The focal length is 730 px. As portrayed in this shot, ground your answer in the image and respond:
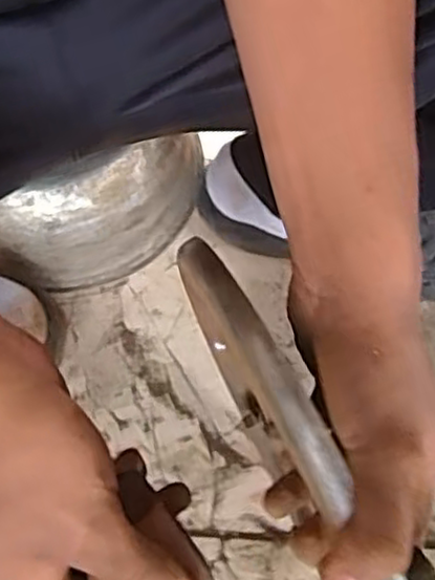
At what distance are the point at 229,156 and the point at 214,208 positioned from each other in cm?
5.9

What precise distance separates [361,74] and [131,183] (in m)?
0.277

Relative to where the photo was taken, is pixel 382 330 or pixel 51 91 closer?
pixel 382 330

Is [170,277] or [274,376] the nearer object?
[274,376]

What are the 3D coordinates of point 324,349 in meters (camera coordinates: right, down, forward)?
(0.043, 0.024, 0.291)

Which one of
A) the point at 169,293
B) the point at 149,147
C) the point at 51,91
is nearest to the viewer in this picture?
the point at 51,91

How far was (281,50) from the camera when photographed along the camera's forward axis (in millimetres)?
284

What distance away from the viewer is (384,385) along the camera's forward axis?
0.270 metres

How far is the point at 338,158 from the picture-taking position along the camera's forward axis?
282 mm

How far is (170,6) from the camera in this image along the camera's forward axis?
35.2 centimetres

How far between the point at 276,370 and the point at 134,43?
0.182m

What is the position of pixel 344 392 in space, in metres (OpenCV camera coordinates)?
(0.049, 0.039, 0.277)

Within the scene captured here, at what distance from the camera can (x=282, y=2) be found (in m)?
0.277

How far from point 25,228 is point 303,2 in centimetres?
30.8

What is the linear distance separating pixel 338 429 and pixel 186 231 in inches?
15.03

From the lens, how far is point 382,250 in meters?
0.279

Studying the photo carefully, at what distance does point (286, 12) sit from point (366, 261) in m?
0.102

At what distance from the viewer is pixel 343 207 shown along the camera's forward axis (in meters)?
0.283

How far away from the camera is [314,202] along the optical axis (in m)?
0.291

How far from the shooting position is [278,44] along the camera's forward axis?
284mm

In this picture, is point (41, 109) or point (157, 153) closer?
point (41, 109)

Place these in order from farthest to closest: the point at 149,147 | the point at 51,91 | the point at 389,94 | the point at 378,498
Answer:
the point at 149,147
the point at 51,91
the point at 389,94
the point at 378,498

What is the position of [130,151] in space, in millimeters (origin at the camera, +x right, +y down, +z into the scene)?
(-62, -99, 519)
